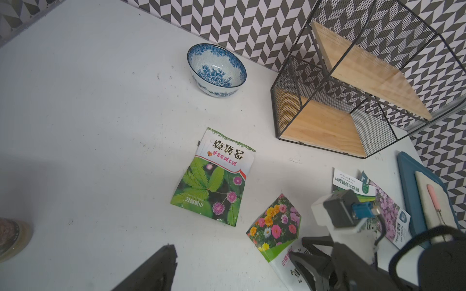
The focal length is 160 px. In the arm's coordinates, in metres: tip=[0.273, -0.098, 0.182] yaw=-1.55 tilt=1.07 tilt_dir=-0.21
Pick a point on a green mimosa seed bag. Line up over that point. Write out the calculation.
Green mimosa seed bag: at (214, 181)
Going straight down, the gripper lands at: (195, 252)
Offset right in the picture ~ 0.018 m
Offset up in the picture ~ 0.098 m
Picture right, in the arm's axes = (cos(yaw), sin(yaw)) = (cos(-1.55), sin(-1.55)) = (0.021, -1.000)
Picture up, in the arm's axes = (-sin(yaw), cos(yaw)) = (1.000, 0.021)
Move = offset right * picture right + offset up * picture up = 0.018 * (0.021, -1.000) + 0.098 * (1.000, 0.021) = (0.098, -0.016) m
Goal = tip + move = (0.273, -0.098) + (0.098, -0.016) = (0.371, -0.114) m
Length of the move = sqrt(0.098**2 + (-0.016)**2) = 0.099 m
Lined up before the move (within 0.02 m)? 0.099 >= 0.02, so no
